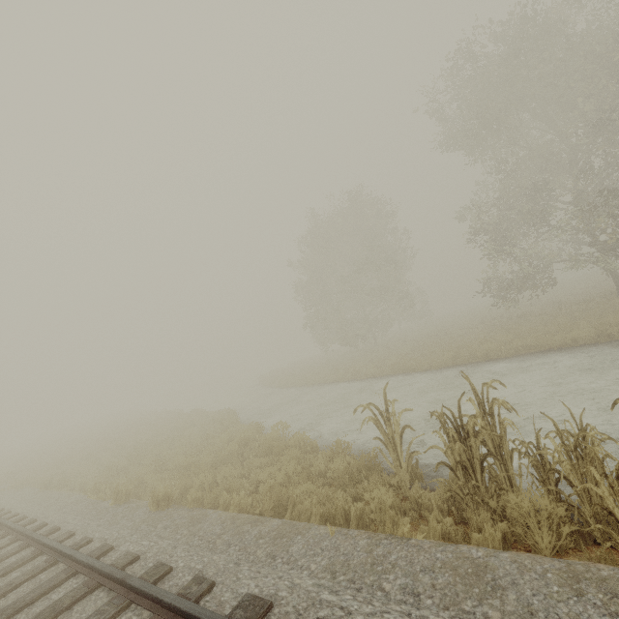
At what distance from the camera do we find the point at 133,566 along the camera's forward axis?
186 inches

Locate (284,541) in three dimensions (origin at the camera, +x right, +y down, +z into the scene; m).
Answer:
(-0.35, 3.33, 4.45)

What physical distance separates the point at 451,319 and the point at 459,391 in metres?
30.4

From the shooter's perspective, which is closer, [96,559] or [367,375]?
[96,559]

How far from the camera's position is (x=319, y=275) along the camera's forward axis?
29750 mm

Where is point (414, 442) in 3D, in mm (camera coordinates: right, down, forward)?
(2713, 3438, 8000)

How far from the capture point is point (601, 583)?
103 inches

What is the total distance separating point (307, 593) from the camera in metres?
3.26

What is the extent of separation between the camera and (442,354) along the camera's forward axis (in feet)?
52.9

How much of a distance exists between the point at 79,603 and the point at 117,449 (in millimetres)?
14777

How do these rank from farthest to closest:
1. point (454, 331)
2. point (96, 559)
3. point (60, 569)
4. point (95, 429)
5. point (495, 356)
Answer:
point (95, 429), point (454, 331), point (495, 356), point (60, 569), point (96, 559)

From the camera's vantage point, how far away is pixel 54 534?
22.9 feet

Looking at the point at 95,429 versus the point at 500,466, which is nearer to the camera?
the point at 500,466

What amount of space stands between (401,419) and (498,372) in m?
4.67

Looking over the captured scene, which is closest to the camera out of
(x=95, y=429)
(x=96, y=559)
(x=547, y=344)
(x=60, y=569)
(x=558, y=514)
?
(x=558, y=514)

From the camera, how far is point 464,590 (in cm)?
290

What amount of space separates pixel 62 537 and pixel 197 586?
4942 millimetres

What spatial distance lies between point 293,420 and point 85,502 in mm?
7725

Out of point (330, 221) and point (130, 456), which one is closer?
point (130, 456)

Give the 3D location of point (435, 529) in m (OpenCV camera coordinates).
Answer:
(1.66, 2.89, 4.07)

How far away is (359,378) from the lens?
18.9m

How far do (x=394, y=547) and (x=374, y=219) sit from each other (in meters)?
26.3

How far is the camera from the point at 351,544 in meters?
3.99
